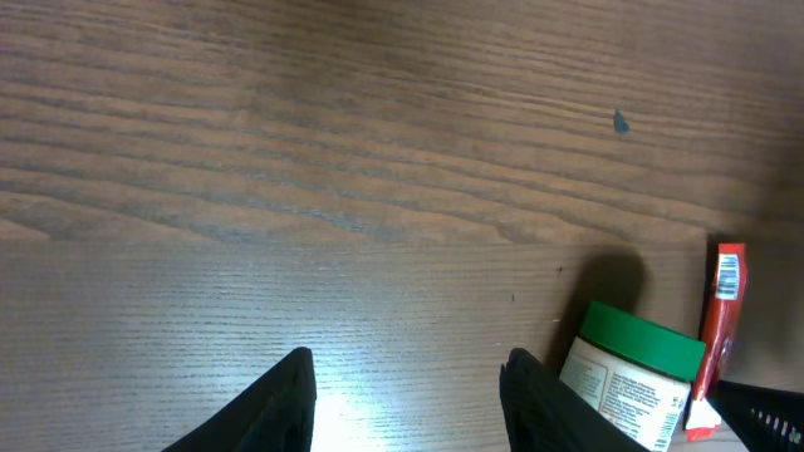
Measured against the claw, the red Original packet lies right.
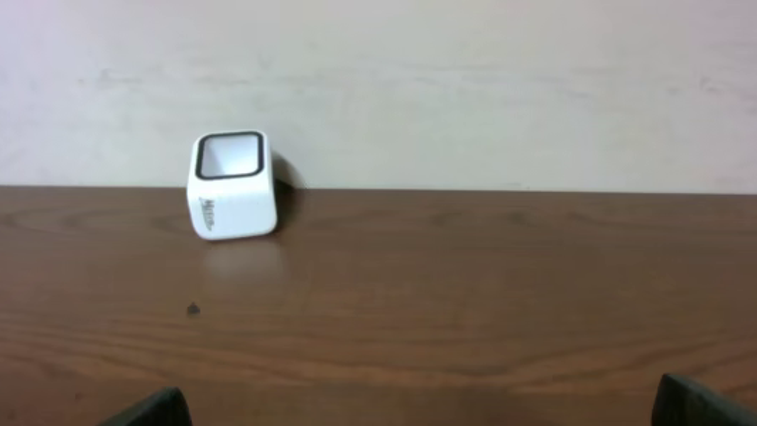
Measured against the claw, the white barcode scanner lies left.
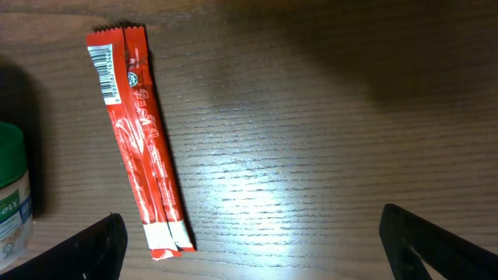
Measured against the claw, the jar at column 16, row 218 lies left.
